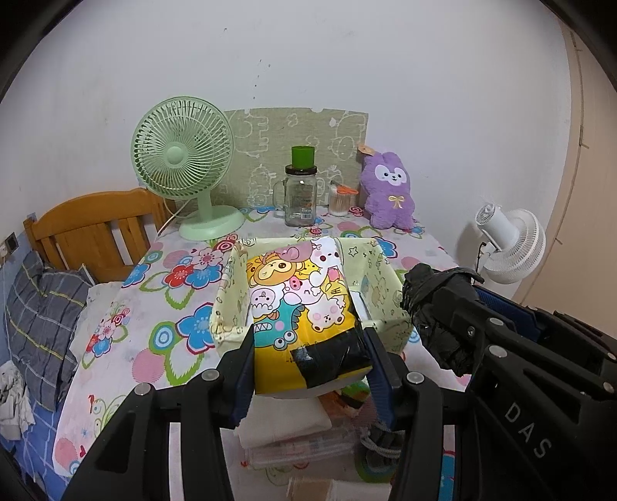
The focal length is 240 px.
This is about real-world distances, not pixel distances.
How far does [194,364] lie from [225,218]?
0.39 m

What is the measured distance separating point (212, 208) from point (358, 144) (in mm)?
438

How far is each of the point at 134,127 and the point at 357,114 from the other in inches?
25.45

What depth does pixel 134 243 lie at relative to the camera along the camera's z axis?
2.118 ft

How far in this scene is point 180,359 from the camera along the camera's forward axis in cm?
26.4

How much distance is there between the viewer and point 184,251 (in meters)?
0.47

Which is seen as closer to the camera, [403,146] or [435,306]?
[435,306]

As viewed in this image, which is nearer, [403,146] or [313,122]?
[313,122]

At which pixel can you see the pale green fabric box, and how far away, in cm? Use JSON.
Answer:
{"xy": [227, 293], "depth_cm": 23.8}

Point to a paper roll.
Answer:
[336, 491]

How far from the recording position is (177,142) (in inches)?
13.04

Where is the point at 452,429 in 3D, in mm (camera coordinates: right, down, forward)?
(165, 185, 191)

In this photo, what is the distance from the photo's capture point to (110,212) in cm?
56.2

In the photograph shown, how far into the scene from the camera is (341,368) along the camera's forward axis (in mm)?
90

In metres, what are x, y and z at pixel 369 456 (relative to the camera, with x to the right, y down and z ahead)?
(0.054, 0.172, 0.163)

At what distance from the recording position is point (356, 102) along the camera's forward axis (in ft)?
1.68

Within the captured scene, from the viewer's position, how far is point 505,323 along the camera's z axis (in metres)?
0.07

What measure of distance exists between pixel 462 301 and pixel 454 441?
0.21 metres

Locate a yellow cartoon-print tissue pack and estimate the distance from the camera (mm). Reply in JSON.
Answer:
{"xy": [300, 308], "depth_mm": 105}
